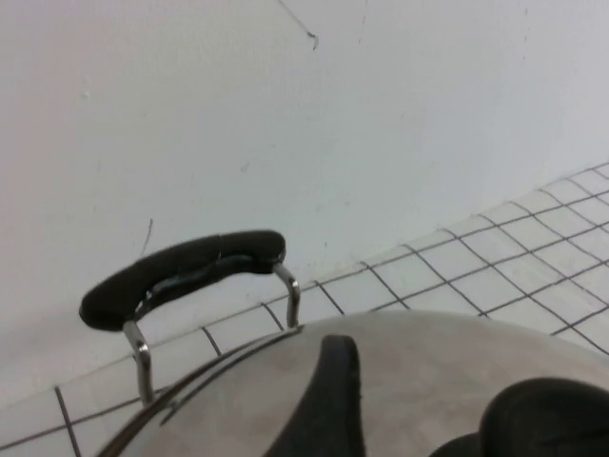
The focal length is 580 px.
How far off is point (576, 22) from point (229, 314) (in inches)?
17.17

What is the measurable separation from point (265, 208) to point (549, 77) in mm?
354

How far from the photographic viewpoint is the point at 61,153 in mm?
315

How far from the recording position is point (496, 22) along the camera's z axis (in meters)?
0.496

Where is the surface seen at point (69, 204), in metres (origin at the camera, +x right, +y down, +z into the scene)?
(-0.132, -0.021, 0.334)

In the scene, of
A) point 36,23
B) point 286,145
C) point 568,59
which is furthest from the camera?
point 568,59

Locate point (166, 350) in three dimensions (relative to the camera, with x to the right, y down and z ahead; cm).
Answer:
(-10.3, 8.4, 44.5)

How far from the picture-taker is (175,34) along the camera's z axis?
12.57 inches

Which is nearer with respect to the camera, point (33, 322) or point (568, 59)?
point (33, 322)

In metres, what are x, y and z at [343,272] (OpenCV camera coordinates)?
(0.040, 0.030, 0.549)

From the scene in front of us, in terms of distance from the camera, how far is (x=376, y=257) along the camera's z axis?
1.894 feet

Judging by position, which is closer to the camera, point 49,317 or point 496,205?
point 49,317

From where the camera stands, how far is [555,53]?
57.6cm

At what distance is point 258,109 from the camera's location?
0.381 m

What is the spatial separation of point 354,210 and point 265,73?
6.57 inches

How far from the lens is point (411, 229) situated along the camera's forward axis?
1.916 feet

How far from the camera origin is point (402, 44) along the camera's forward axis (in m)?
0.432

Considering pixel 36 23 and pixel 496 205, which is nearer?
pixel 36 23

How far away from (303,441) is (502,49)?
520 mm

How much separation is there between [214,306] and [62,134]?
20.4 centimetres

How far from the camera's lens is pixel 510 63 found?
0.540 meters

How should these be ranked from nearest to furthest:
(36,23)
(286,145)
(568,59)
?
(36,23), (286,145), (568,59)

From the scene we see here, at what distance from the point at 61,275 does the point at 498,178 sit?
472mm
